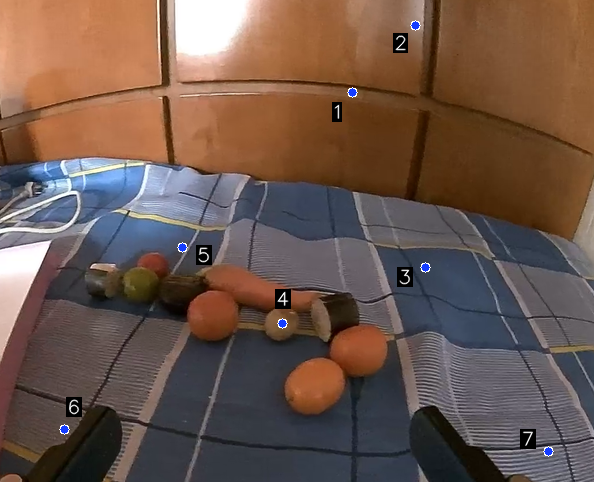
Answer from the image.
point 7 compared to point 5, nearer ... point 7
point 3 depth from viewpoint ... 35.6 cm
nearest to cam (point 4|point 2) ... point 4
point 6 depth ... 16.2 cm
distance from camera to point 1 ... 49.2 cm
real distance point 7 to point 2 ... 52.8 cm
